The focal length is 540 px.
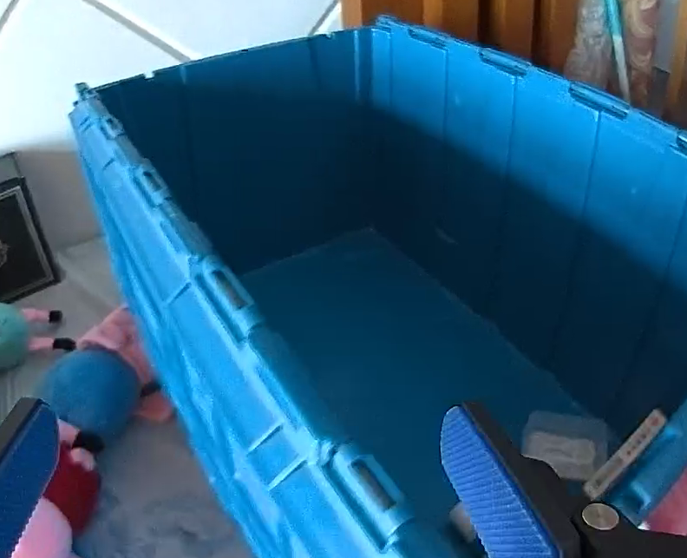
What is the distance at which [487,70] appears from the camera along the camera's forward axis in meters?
0.518

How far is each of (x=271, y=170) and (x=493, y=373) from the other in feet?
1.193

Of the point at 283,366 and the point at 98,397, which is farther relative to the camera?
the point at 98,397

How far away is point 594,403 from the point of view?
0.518 metres

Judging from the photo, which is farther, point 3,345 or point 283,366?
point 3,345

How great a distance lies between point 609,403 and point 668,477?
380 millimetres

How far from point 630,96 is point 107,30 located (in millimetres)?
1062

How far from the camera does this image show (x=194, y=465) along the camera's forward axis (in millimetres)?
485

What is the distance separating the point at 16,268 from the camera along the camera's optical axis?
2.084 feet

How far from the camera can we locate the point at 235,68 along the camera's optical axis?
564 mm

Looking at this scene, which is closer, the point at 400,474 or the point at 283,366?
the point at 283,366

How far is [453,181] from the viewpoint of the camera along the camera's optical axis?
61.9 cm

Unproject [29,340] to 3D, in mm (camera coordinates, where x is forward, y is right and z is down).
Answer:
(562, -375, 79)

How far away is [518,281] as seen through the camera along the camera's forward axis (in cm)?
57.6

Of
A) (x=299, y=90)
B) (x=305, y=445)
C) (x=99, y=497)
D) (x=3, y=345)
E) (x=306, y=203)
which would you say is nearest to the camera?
(x=305, y=445)

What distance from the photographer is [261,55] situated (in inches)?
22.63

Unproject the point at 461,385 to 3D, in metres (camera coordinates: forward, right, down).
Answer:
(0.568, 0.130, 0.116)

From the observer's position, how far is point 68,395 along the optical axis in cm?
45.4

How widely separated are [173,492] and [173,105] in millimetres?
407

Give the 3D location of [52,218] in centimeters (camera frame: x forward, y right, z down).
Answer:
(75.0, -45.6, -9.4)

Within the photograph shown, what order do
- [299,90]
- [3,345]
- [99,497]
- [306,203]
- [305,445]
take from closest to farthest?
[305,445]
[99,497]
[3,345]
[299,90]
[306,203]

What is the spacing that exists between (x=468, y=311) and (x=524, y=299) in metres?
0.093

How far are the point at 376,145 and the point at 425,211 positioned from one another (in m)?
0.119
